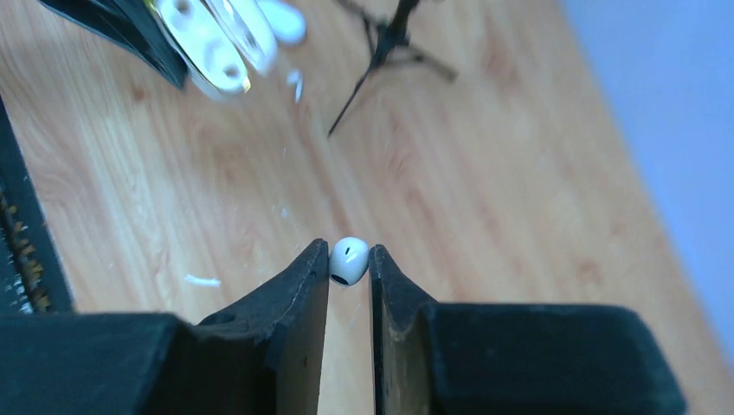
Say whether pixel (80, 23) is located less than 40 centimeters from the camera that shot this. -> Yes.
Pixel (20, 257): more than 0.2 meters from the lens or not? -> Yes.
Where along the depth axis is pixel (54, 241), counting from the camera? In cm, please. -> It's roughly 35.1 centimeters from the lens.
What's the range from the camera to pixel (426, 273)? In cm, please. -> Maybe 43.3 centimeters.
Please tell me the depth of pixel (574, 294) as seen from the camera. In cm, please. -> The camera is 47.6 centimeters from pixel (574, 294).
